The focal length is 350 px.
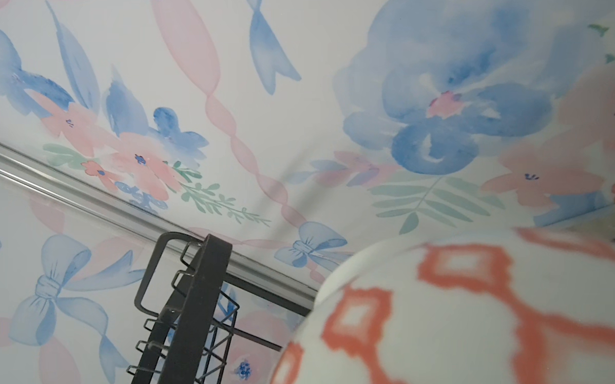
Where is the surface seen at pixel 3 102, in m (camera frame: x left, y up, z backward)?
(0.347, 0.096, -0.364)

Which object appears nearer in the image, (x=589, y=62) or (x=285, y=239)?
(x=589, y=62)

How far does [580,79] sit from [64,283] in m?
0.559

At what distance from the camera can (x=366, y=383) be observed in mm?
56

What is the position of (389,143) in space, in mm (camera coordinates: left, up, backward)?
(-64, 35, -301)

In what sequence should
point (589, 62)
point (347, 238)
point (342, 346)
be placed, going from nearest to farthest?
1. point (342, 346)
2. point (589, 62)
3. point (347, 238)

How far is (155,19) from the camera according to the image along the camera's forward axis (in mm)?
256

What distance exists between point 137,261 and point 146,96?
0.895ft

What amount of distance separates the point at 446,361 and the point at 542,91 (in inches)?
9.47

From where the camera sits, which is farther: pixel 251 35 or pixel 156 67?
pixel 156 67

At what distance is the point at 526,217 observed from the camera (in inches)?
13.04

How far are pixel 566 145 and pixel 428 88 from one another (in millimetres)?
102

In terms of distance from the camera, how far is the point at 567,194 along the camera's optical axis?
0.301 meters

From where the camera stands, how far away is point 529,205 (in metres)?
0.319

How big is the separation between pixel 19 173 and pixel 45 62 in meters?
0.211

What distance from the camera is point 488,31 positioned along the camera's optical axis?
22.3 centimetres

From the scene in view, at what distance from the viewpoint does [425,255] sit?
0.238ft

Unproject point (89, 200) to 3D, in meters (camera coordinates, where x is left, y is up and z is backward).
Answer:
(0.316, -0.011, -0.462)

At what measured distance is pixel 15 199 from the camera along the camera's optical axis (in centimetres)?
43.7

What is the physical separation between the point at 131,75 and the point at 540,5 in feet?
0.955

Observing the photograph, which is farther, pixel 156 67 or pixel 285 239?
pixel 285 239

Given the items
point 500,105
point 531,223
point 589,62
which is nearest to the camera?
point 589,62

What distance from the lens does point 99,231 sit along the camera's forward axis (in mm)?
477
